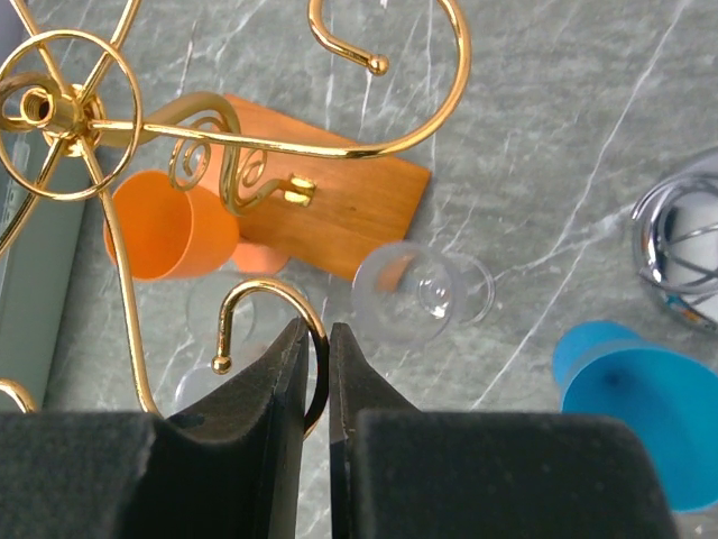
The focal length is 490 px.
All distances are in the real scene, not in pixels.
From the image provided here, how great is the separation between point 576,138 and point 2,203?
54.9 centimetres

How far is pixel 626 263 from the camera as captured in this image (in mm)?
404

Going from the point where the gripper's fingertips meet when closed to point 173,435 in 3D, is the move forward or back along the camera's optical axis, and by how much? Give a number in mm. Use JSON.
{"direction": "back", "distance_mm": 113}

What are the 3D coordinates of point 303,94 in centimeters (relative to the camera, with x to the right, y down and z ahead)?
(-5.8, -17.9, 49.6)

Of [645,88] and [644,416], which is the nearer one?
[644,416]

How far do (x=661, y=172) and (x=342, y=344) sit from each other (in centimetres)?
38.4

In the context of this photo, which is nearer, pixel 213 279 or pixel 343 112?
pixel 343 112

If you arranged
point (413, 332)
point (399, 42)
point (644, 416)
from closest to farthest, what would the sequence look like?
1. point (413, 332)
2. point (644, 416)
3. point (399, 42)

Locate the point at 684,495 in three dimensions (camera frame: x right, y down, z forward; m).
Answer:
(0.167, 0.116, 0.256)

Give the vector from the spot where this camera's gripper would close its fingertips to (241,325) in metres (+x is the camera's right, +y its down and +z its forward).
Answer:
(-0.112, 0.041, 0.363)

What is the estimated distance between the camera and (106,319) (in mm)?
572

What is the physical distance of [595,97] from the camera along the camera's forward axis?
413mm

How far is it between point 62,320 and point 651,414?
0.626 m

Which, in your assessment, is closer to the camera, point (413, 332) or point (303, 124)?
point (413, 332)

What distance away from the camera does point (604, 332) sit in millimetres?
387

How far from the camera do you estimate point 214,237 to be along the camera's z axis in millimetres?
373

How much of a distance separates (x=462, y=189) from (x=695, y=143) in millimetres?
181

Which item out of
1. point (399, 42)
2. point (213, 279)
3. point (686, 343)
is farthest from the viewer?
point (213, 279)

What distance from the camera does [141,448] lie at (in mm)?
31

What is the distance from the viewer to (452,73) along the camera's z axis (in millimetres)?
449

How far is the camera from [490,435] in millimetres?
33

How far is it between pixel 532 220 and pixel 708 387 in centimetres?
19.8

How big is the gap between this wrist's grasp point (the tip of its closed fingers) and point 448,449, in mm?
118

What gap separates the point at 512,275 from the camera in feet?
1.414

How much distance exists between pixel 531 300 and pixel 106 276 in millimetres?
478

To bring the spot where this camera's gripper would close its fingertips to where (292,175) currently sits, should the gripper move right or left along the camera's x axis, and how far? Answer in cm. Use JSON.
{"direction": "left", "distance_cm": 5.3}

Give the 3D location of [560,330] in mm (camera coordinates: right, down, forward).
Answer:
(170, 52, 418)
